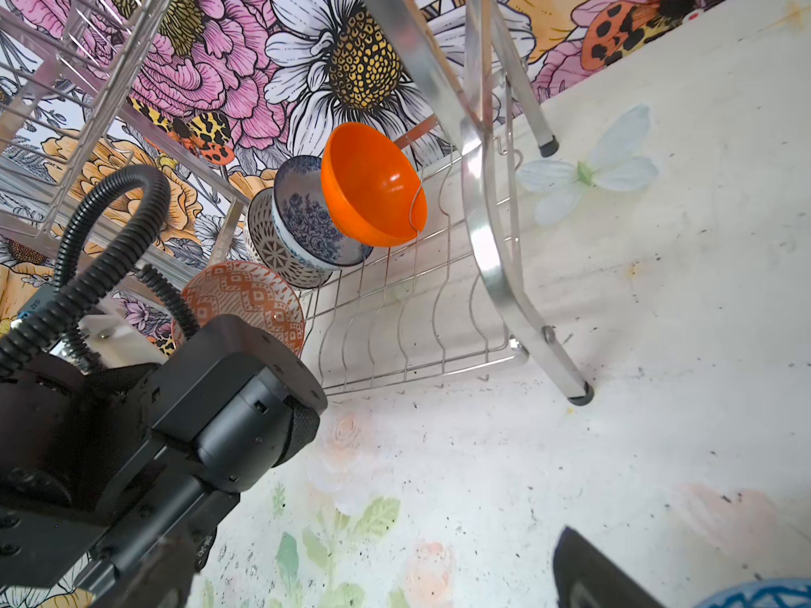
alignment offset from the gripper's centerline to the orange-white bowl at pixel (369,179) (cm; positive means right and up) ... [0.2, 6.2]
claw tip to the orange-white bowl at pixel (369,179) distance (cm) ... 31.8
